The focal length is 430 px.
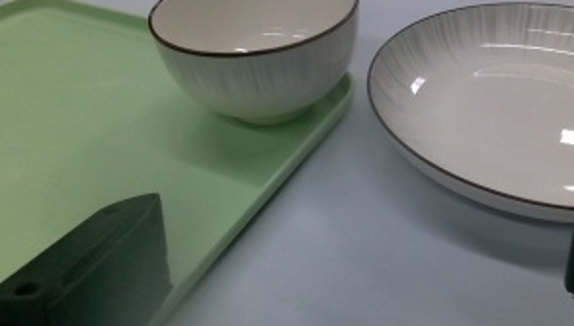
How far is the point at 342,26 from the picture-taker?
0.697ft

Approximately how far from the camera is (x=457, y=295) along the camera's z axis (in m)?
0.164

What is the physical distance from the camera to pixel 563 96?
241 mm

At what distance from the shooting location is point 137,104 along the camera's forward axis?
0.297 metres

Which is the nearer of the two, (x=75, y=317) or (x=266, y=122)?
(x=75, y=317)

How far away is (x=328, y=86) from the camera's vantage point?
0.234m

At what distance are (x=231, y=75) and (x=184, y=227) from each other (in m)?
0.077

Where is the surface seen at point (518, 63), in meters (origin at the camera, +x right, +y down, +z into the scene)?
(0.150, -0.065, 0.265)

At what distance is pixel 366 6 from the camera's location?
0.374 meters

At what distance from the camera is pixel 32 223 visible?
0.228 m

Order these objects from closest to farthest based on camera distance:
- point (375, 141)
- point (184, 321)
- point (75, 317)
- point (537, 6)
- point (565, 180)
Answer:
point (75, 317), point (184, 321), point (565, 180), point (375, 141), point (537, 6)

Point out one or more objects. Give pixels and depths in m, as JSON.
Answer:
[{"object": "plate", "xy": [547, 112], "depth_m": 0.234}]

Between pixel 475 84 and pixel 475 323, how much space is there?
160mm

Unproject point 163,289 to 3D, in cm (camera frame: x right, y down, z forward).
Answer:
(-2.4, 2.5, 8.6)

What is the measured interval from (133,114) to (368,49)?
0.172m

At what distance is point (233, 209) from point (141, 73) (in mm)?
165

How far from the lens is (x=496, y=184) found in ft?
0.661

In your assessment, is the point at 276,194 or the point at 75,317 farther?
the point at 276,194
